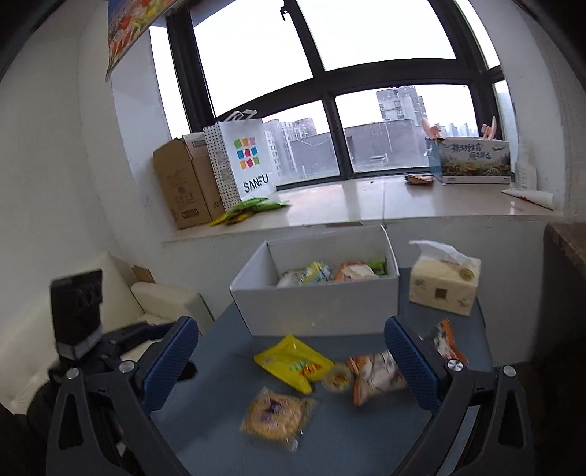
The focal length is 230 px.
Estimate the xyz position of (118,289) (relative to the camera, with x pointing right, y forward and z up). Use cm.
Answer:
(-100.0, 103.8, -21.0)

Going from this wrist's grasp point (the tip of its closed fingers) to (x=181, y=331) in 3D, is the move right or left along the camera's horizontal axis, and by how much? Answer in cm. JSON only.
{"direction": "left", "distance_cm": 5.1}

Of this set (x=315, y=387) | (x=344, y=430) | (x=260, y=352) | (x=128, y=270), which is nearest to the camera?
(x=344, y=430)

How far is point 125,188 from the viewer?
81.8 centimetres

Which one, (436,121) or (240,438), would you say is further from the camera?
(436,121)

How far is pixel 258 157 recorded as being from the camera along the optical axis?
39.56 inches

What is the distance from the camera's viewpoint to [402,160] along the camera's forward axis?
86.2 cm

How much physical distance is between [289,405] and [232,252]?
0.532m

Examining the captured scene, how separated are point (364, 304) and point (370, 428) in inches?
7.48

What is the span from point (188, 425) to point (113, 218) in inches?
48.73

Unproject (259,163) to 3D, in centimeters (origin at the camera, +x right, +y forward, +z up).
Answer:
(-14.2, 100.7, 42.8)

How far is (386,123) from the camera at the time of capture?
31.76 inches

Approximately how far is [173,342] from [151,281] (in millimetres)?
1287

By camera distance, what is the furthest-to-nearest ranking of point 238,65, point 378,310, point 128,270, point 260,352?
point 128,270 > point 238,65 > point 260,352 > point 378,310

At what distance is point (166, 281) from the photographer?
1036mm

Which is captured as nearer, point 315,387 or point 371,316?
point 315,387

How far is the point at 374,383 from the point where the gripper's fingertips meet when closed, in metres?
0.206

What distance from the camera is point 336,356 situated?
0.340 metres

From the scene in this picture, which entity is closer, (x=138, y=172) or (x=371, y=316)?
(x=371, y=316)

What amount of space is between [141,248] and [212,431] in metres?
1.033

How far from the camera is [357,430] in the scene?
0.699 feet

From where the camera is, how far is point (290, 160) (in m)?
1.087

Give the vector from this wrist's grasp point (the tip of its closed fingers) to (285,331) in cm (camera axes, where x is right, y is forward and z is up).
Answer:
(-0.8, 27.7, -11.0)

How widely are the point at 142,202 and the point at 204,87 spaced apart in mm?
784

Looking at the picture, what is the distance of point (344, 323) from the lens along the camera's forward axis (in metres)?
0.363

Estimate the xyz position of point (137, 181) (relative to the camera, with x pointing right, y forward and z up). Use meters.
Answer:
(-0.654, 0.775, 0.309)

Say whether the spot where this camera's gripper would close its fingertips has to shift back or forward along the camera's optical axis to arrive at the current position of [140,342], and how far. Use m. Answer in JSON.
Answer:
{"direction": "forward", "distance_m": 0.074}
